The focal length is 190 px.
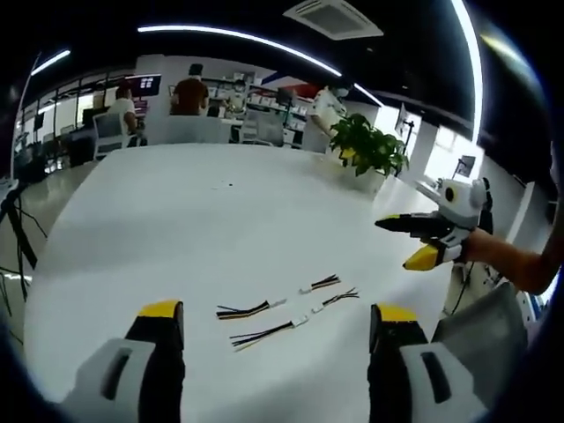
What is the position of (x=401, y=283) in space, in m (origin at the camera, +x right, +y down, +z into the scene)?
(0.253, 0.135, 0.310)

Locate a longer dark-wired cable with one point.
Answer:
(248, 309)

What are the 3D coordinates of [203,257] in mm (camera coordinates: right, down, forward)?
(-120, 61, 268)

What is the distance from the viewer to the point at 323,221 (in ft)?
1.502

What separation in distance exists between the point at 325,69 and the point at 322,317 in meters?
5.913

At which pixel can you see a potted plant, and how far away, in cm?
[368,150], 66.5 cm

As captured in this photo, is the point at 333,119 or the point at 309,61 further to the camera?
the point at 309,61

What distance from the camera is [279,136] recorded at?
8.748 ft

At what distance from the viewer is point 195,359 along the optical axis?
0.138m

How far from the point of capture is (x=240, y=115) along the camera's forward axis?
3.841 m

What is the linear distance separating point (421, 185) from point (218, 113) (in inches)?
191.70

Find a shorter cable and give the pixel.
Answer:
[320,283]

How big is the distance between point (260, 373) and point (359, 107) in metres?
6.978

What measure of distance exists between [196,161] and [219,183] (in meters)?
0.230

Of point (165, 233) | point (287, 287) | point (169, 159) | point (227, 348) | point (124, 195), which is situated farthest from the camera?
point (169, 159)

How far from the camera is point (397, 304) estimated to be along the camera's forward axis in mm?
260

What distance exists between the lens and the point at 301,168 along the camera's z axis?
2.777ft

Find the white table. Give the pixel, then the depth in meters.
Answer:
[175, 220], 0.324 meters

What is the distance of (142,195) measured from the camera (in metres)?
0.367

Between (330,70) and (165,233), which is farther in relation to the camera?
(330,70)

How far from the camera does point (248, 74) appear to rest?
411.6cm
